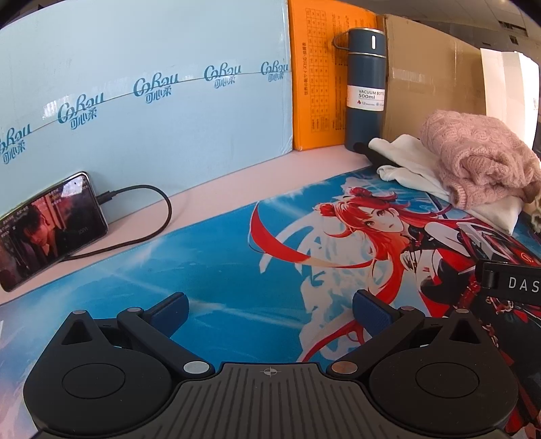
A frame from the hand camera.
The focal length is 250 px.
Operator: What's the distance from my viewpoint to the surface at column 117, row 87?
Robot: Maybe 19cm.
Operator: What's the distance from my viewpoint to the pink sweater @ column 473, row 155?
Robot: Maybe 20cm.
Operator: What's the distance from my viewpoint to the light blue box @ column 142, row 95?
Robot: Maybe 21cm.
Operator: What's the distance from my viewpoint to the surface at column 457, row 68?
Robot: Maybe 35cm.
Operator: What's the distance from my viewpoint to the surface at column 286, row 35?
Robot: Maybe 29cm.
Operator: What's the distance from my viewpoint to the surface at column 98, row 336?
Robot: Maybe 7cm.
